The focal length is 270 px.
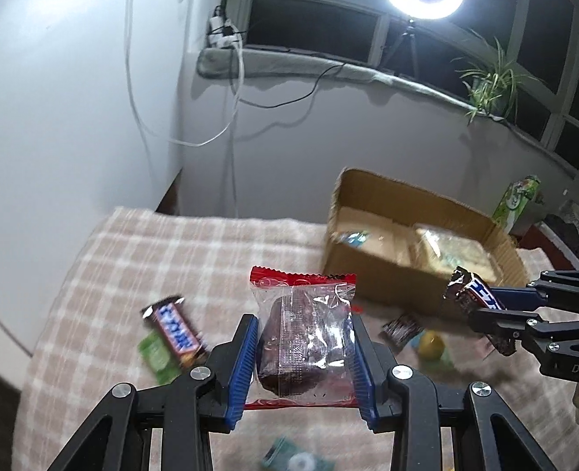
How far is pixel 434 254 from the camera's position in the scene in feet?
0.92

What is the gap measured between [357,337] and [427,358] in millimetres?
172

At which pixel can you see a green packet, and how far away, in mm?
(157, 355), 184 mm

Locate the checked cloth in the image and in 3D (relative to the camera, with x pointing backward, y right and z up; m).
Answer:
(129, 267), at (-0.254, -0.172, -0.031)

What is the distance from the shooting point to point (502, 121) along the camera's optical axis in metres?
0.61

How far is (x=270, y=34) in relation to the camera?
1.06 m

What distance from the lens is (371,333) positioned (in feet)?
0.77

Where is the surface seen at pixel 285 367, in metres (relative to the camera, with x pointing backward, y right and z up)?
(-0.091, -0.002, -0.048)

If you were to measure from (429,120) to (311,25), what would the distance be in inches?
33.41

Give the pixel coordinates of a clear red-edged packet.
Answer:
(301,293)

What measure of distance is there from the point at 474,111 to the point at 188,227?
73.5 cm

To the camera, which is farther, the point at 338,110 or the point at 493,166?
the point at 493,166

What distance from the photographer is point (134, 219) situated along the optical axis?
307mm

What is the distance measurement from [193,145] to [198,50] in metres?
0.26

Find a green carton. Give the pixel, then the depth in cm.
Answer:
[520, 198], 71.3 cm

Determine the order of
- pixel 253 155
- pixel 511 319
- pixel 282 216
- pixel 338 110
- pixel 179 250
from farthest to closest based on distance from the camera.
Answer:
pixel 282 216 > pixel 253 155 > pixel 338 110 > pixel 179 250 > pixel 511 319

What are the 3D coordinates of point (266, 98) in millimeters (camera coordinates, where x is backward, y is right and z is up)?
(-611, -59, 339)

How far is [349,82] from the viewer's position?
0.59m

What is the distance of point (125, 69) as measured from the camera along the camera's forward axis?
298 mm

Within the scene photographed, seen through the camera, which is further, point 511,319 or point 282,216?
point 282,216

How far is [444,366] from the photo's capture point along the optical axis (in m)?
0.21
